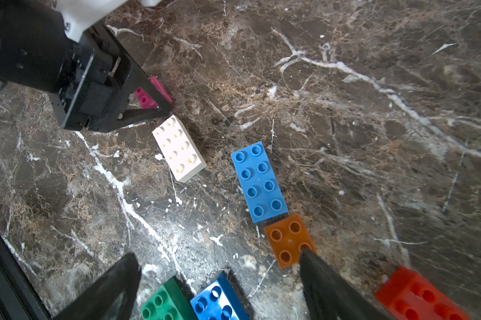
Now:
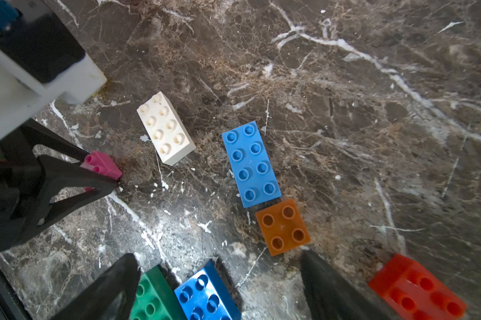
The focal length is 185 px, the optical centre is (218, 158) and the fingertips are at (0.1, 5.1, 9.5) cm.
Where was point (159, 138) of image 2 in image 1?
[173, 159]
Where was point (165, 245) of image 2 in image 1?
[180, 257]
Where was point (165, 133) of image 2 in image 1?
[178, 154]
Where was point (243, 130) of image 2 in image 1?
[251, 151]
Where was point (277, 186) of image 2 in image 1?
[283, 202]
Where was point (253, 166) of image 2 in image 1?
[260, 183]
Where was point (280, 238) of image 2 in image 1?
[288, 252]
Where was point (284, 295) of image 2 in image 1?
[294, 306]
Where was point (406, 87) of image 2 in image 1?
[404, 106]
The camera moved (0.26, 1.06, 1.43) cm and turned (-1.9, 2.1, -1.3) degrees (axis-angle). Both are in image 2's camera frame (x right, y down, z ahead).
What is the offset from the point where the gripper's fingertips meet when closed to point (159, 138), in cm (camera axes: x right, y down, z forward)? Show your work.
Match in image 1: (173, 159)
Lens distortion: small, but non-square pixels can throw off triangulation
Estimated depth: about 17.6 cm
Right of the camera: about -5.7 cm
Down from the camera: about -1.7 cm
From the fingertips = (right, down, depth) - fingertips = (-5.7, -1.7, 17.6) - (0.1, 5.1, 9.5) = (-5.8, -6.8, 8.1) cm
Between the fingers? no
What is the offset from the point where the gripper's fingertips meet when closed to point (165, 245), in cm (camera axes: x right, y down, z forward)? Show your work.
Match in image 1: (180, 257)
Lens distortion: small
Without the rotation = (180, 257) rotated by (1.9, -2.1, 1.3) degrees = (171, 249)
Shift in x = 171 - 165 = 6 px, too small to triangulate
Estimated depth: about 17.9 cm
Right of the camera: about -5.1 cm
Down from the camera: about 7.9 cm
From the fingertips = (right, down, depth) - fingertips = (-5.1, 7.9, 17.9) - (0.1, 5.1, 9.5) = (-5.2, 2.8, 8.4) cm
Between the fingers? no
